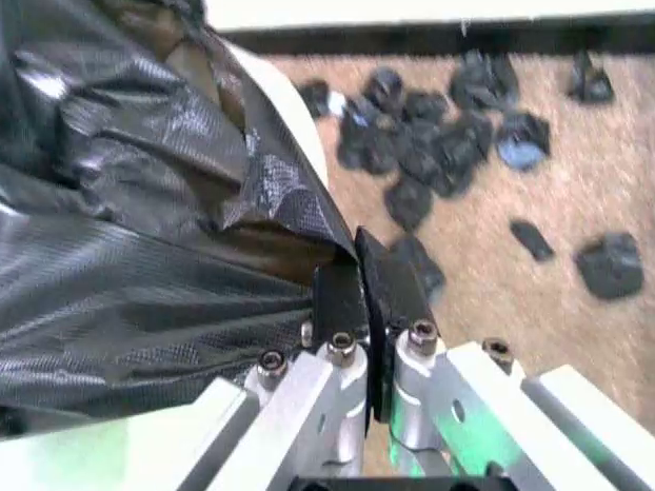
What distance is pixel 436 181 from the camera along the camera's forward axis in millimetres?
484

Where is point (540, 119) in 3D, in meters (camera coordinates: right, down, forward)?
(0.282, -0.125, 0.458)

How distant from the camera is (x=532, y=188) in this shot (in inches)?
17.56

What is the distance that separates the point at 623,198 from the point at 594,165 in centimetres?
4.3

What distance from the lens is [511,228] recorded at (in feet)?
1.452

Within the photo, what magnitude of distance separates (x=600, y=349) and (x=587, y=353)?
1.4 centimetres

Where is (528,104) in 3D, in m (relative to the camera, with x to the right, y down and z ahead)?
(0.272, -0.144, 0.469)

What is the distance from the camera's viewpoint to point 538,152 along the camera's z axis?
44.7 cm

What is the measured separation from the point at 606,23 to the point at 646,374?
31.5 cm

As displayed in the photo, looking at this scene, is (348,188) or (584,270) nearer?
(584,270)

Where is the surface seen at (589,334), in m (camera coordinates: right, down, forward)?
(0.297, 0.076, 0.391)

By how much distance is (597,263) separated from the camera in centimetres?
40.5

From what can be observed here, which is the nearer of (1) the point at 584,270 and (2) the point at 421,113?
(1) the point at 584,270

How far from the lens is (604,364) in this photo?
0.380 meters

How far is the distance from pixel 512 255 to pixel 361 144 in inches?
9.49

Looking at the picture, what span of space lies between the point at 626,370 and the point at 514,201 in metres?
0.182

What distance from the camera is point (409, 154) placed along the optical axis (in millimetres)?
505

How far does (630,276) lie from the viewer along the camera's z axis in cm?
39.3

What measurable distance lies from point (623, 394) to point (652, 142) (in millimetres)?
229

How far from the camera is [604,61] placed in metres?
0.454
